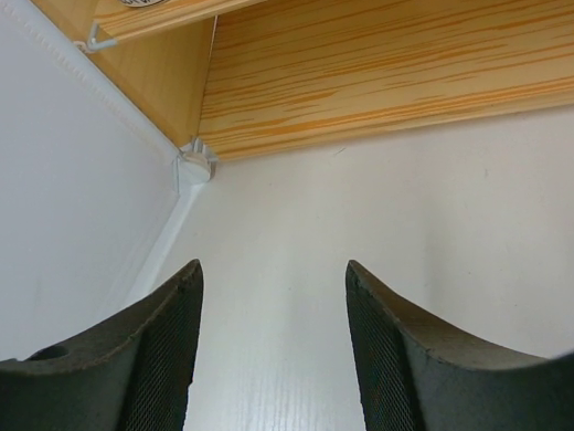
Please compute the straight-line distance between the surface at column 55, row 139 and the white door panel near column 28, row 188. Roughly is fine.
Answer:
roughly 4 cm
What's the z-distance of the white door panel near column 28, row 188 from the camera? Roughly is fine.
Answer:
roughly 27 cm
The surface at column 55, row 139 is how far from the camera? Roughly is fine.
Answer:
roughly 28 cm
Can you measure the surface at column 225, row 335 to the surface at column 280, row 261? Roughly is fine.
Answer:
roughly 7 cm
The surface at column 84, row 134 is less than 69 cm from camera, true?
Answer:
yes
